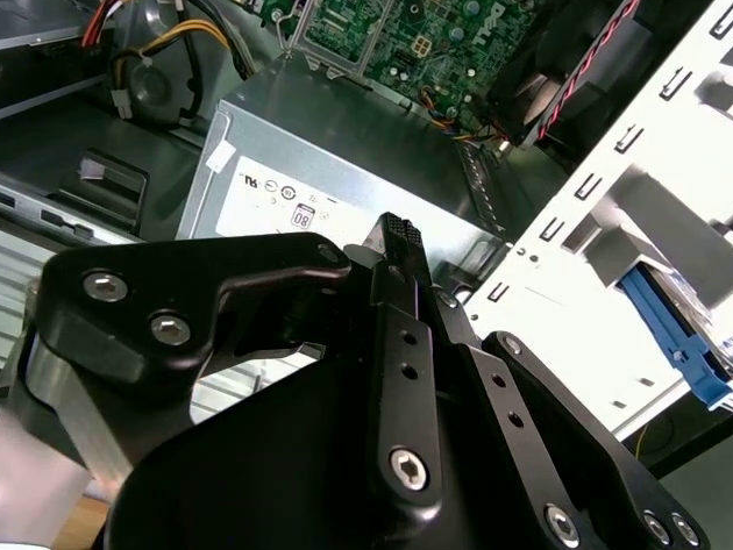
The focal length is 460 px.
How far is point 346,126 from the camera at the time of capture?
23.4cm

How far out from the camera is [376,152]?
0.736 ft

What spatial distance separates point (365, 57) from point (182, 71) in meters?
0.14

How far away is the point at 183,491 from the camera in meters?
0.06

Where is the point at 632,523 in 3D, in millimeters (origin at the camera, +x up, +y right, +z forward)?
(-43, 45, 78)

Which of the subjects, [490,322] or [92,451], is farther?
[490,322]

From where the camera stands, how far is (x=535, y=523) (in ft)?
0.21

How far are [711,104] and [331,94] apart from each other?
0.26 m

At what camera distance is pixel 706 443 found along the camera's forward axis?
1.67 m

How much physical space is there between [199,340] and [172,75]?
31.4cm

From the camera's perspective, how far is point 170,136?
347 millimetres

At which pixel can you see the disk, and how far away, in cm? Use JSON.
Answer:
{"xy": [675, 338], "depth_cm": 29.3}

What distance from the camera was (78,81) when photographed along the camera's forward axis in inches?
11.31

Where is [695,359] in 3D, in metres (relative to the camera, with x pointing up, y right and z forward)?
(-0.051, 0.198, 0.275)

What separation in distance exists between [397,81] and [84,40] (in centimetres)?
19.0

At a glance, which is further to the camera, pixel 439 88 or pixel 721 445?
pixel 721 445

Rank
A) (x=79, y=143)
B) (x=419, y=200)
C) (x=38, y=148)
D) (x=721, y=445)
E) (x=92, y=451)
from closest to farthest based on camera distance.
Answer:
(x=92, y=451), (x=419, y=200), (x=38, y=148), (x=79, y=143), (x=721, y=445)

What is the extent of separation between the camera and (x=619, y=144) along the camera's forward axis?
0.562 ft
